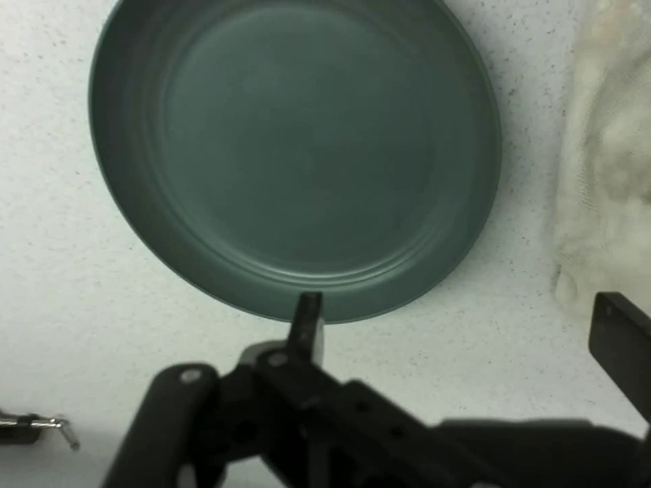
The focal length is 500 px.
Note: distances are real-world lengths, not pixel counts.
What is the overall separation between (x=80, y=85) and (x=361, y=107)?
18.9cm

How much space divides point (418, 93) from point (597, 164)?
118mm

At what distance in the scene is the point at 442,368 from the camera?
0.425 m

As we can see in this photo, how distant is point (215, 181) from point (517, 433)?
11.86 inches

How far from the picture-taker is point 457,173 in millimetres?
316

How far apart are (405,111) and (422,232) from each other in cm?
8.6

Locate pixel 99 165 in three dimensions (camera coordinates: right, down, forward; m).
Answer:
(-0.149, -0.052, 0.340)

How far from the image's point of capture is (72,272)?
0.439 meters

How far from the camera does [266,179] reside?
1.149ft

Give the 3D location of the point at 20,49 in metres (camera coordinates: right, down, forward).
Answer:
(-0.198, -0.126, 0.339)

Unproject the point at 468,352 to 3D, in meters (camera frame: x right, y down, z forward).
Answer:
(0.121, 0.091, 0.411)

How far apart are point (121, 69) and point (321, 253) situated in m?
0.179

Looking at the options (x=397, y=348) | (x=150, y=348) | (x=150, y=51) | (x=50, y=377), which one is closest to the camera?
(x=150, y=51)

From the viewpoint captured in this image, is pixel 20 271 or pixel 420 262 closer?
pixel 420 262

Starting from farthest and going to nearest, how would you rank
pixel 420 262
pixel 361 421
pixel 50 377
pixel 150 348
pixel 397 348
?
pixel 50 377, pixel 150 348, pixel 397 348, pixel 420 262, pixel 361 421

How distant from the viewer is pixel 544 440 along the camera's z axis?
3.50 inches

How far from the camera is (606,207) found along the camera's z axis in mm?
313

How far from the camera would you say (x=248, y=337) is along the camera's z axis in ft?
1.464

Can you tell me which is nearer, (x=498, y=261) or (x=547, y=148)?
(x=547, y=148)

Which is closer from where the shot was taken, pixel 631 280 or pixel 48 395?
pixel 631 280

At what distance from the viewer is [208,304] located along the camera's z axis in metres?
0.433

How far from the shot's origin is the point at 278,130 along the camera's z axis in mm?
330

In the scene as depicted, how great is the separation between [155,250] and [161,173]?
0.059 meters
